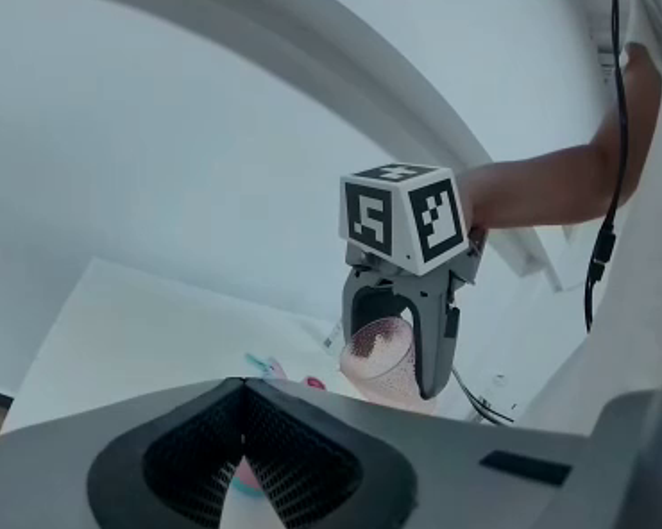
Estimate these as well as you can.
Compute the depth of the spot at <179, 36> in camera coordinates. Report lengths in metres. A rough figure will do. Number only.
0.42
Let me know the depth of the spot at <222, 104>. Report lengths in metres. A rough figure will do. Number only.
0.53
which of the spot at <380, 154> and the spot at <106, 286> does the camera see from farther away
spot at <380, 154>
